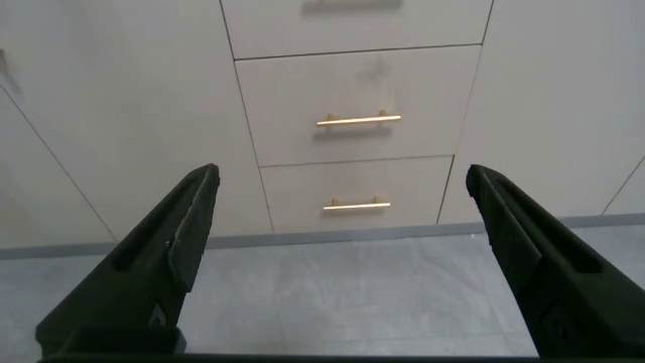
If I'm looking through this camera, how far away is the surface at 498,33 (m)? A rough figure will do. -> 0.52 meters
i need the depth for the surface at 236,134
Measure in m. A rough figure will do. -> 0.64 meters
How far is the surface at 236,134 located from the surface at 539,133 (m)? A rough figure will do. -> 0.61 meters
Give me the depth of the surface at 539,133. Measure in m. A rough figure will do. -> 0.66 meters
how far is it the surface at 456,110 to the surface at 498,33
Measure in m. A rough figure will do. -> 0.14 meters
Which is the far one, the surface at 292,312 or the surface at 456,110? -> the surface at 292,312
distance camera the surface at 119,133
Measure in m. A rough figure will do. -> 0.63 meters
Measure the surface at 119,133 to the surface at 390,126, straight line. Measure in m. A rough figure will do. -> 0.52 meters
